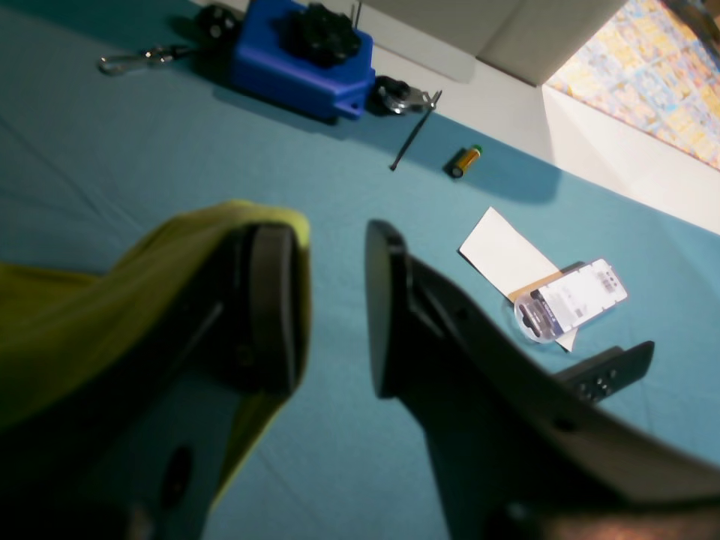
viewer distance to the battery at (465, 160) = 42.1 centimetres.
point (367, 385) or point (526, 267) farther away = Point (526, 267).
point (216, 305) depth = 7.8 centimetres.
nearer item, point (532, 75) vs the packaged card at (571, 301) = The packaged card at (571, 301).
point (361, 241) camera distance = 34.6 centimetres.
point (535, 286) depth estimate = 40.6 centimetres.
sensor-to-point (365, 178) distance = 37.6 centimetres.
